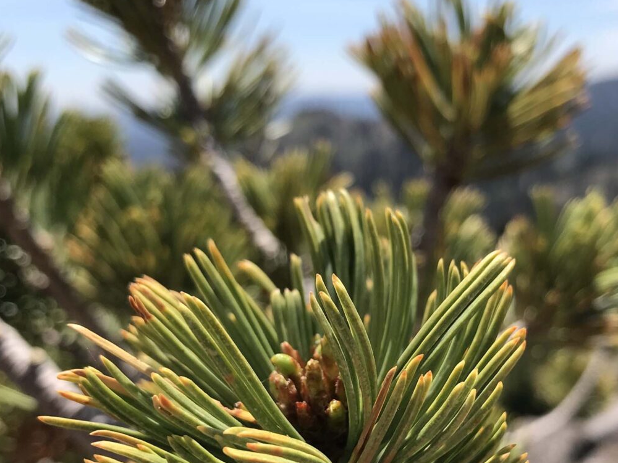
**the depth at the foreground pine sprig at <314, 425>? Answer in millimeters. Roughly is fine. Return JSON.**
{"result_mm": 145}

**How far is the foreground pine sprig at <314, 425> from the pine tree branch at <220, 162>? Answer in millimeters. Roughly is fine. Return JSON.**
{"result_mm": 174}

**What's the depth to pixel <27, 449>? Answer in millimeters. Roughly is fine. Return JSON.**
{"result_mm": 281}

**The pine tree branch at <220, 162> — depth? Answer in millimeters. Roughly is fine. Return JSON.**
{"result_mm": 291}

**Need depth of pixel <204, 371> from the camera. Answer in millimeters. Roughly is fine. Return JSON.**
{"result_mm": 142}

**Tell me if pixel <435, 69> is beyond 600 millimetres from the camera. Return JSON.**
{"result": false}

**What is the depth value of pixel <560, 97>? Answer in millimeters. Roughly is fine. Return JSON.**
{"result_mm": 241}

